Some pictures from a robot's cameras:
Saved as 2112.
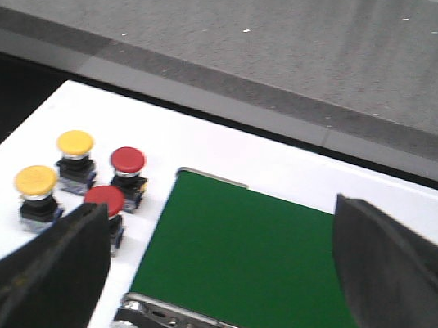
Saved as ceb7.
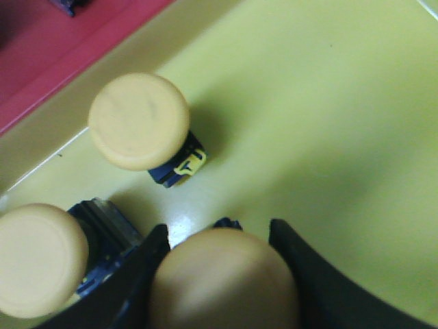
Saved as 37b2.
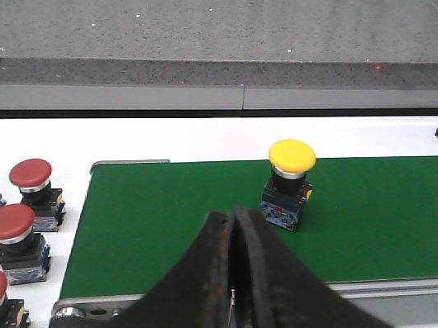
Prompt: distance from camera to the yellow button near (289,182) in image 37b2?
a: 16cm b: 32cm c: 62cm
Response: b

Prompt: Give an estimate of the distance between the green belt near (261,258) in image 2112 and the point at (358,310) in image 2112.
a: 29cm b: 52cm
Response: a

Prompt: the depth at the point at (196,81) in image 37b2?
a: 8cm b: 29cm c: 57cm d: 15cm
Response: c

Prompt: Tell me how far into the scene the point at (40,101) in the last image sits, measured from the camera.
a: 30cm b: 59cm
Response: b

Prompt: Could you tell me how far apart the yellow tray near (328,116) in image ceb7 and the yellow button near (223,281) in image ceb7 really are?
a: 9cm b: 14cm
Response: b

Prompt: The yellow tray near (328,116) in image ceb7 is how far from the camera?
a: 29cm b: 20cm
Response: b

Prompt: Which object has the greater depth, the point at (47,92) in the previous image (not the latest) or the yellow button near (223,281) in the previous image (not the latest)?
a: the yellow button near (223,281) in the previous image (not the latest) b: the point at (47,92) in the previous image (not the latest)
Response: b

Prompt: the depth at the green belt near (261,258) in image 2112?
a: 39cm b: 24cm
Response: a

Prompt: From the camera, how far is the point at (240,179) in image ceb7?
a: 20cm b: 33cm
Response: a

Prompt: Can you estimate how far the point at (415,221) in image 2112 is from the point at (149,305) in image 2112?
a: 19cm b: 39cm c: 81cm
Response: b

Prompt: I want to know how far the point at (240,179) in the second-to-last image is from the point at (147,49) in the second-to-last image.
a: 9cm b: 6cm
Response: a

